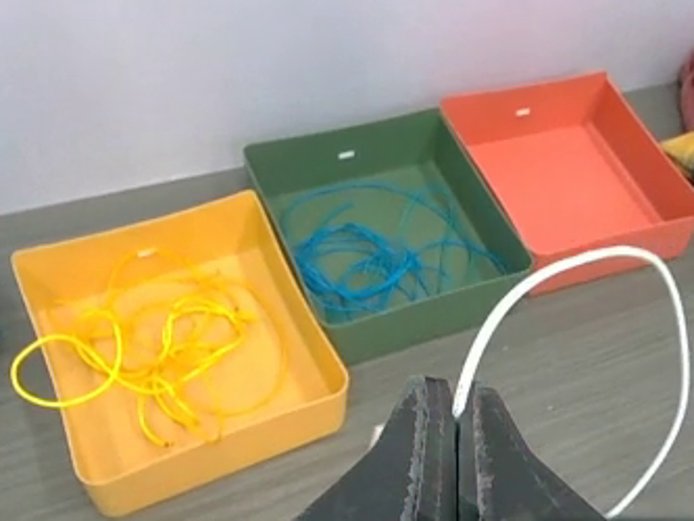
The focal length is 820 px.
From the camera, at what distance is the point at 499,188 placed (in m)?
0.776

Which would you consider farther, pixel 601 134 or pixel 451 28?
pixel 601 134

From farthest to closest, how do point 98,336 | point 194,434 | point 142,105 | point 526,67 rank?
point 526,67 → point 142,105 → point 98,336 → point 194,434

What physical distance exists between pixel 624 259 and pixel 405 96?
0.256m

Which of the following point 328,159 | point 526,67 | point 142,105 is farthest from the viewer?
point 526,67

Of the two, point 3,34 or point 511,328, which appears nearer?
point 3,34

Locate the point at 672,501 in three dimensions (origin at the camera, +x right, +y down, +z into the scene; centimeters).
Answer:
(24.1, 17.9, 57.2)

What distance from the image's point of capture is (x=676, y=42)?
84.8 centimetres

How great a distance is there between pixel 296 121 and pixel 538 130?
0.245 m

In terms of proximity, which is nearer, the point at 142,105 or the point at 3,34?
the point at 3,34

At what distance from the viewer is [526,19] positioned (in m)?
0.758

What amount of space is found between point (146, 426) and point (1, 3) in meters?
0.306

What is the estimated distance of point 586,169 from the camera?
0.797 meters

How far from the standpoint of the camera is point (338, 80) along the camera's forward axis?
2.437ft

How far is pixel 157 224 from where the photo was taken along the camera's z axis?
65.3 centimetres

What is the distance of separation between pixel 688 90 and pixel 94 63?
592mm

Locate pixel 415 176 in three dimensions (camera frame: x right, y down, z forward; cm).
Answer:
(6.7, -8.0, 78.3)

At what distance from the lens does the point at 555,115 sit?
2.678ft

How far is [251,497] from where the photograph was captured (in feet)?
1.886

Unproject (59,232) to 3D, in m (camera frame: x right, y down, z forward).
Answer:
(-0.236, -0.022, 0.727)

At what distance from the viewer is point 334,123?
78.1cm

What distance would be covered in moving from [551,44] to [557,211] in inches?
6.64
